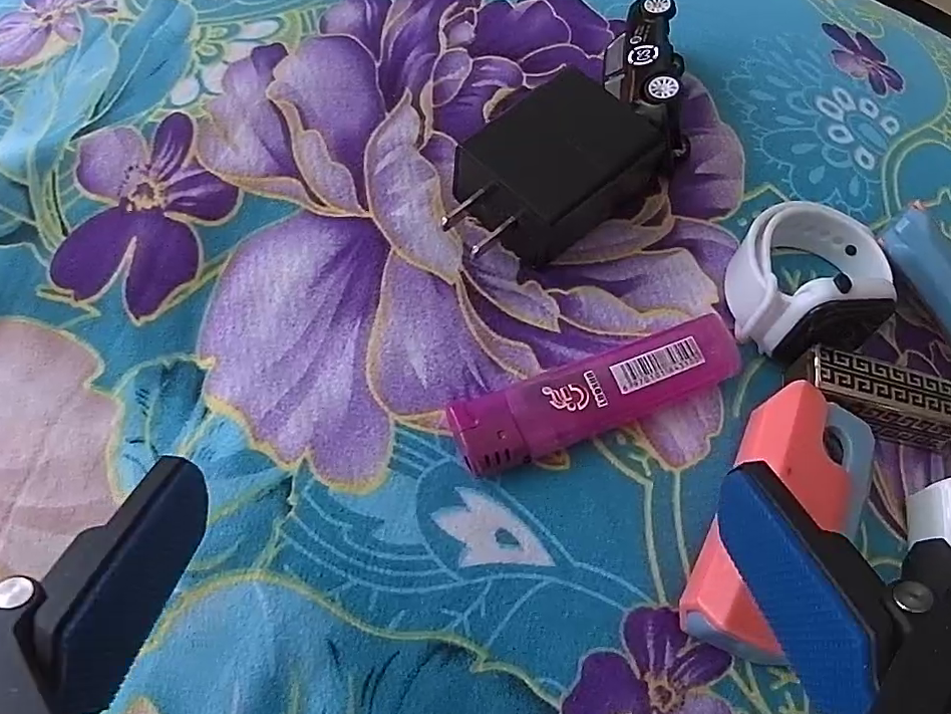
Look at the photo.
Input: Which side edge of the image is the white watch not close to, left or right?
Output: left
Input: Would nudging the white watch rightward in the camera's view give it more room from the pink lighter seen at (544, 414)?
Output: yes
